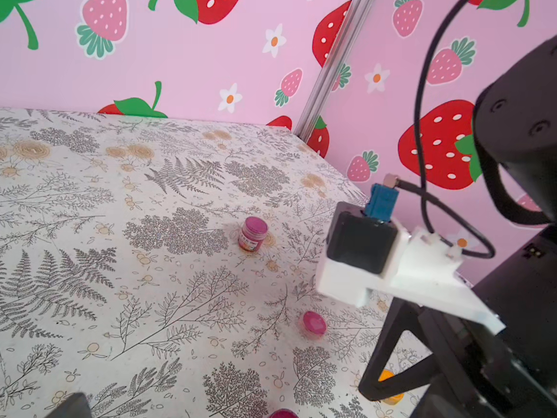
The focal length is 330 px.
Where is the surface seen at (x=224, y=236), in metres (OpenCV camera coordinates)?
(-0.074, 0.035, 0.431)

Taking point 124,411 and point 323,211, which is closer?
point 124,411

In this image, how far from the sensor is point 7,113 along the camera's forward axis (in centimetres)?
44.3

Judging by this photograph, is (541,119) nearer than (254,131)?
Yes

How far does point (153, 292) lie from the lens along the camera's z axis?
1.049 feet

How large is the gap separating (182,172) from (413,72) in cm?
52.4

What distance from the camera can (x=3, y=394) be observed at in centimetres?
20.9

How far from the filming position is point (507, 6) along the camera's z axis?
0.591 meters

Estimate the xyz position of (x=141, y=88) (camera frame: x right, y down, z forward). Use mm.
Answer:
(-245, -199, 578)

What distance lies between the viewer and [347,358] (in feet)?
1.173

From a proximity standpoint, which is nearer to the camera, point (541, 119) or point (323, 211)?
point (541, 119)

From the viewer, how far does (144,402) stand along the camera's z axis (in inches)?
9.50

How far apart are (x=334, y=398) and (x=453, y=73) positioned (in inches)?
24.08

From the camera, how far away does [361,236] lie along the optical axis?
0.492 ft

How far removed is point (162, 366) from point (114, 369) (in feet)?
0.121

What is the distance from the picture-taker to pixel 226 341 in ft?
1.022

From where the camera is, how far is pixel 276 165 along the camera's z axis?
0.674 meters

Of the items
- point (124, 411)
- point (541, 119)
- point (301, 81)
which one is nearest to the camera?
point (541, 119)

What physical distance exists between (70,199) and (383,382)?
36.6 centimetres

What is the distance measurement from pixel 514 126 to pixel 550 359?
99 millimetres

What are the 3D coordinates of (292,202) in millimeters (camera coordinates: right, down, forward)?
(22, -9, 581)

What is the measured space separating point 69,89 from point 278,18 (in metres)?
0.411

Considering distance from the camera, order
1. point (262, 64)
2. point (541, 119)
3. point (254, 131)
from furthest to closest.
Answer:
point (254, 131), point (262, 64), point (541, 119)
